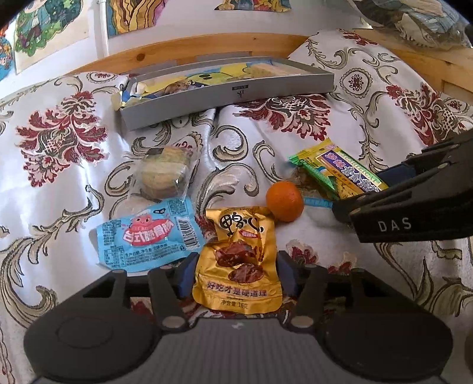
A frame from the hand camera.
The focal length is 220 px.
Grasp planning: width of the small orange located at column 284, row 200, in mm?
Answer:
approximately 31 mm
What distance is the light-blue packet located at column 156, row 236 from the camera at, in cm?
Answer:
approximately 16.8 cm
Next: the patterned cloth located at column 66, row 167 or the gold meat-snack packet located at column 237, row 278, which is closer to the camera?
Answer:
the gold meat-snack packet
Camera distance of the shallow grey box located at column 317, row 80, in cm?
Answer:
approximately 30.9 cm
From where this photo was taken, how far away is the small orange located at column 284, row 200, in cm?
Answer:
approximately 18.5 cm
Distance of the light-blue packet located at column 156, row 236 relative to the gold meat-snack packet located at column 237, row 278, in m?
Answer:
approximately 0.075 m
